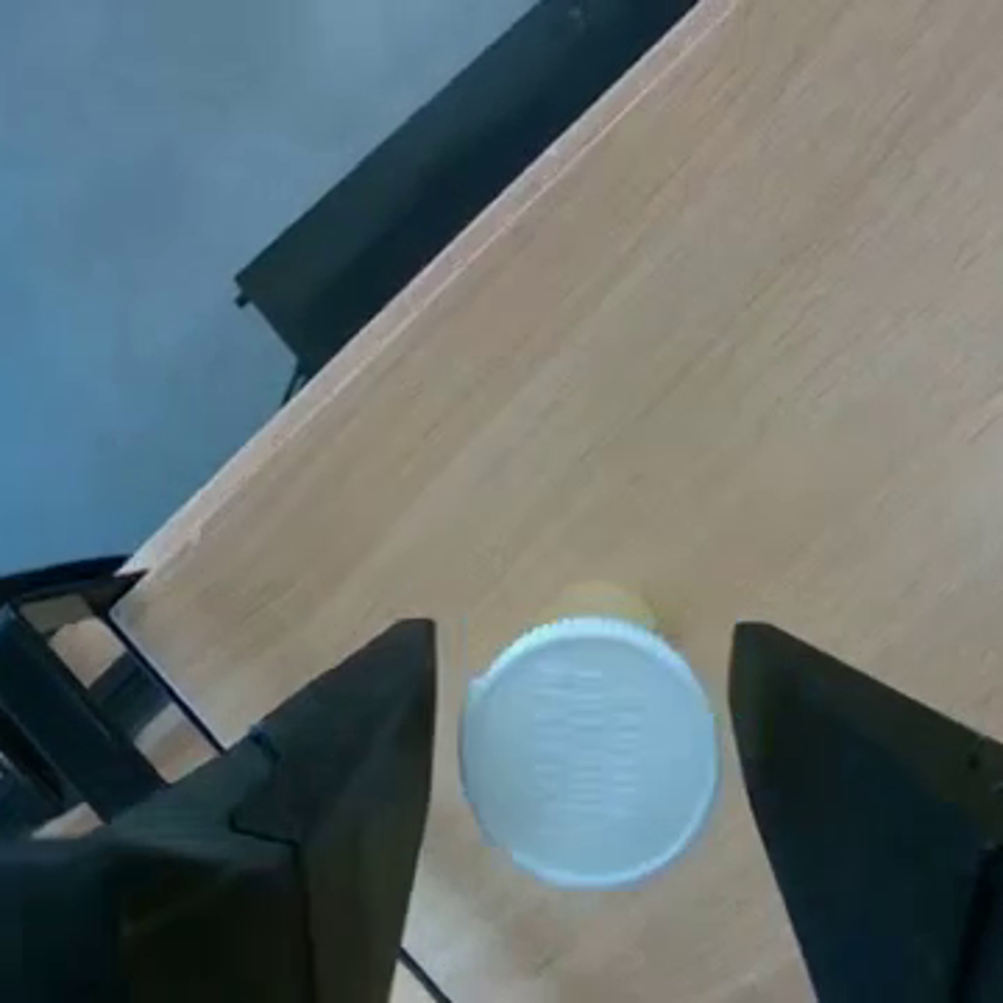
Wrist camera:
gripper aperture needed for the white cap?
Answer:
About 0.026 metres.
